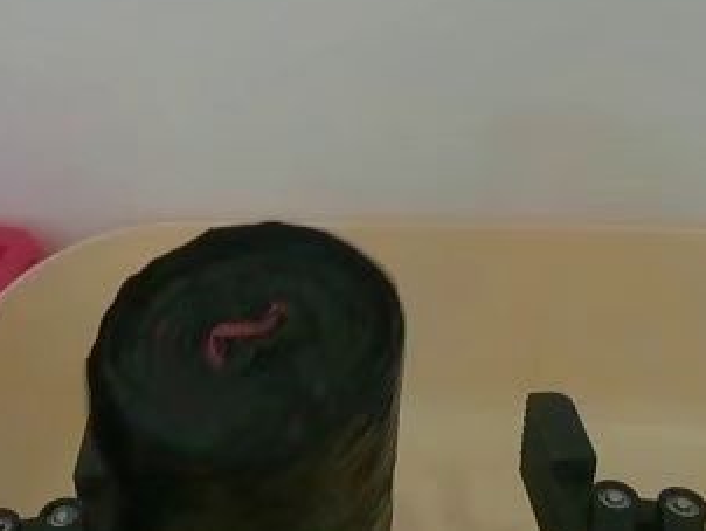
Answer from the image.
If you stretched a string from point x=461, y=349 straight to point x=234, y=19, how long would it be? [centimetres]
About 13.3cm.
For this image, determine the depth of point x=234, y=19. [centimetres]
About 27.6cm.
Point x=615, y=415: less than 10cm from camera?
No.
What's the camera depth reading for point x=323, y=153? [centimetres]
About 30.1cm.
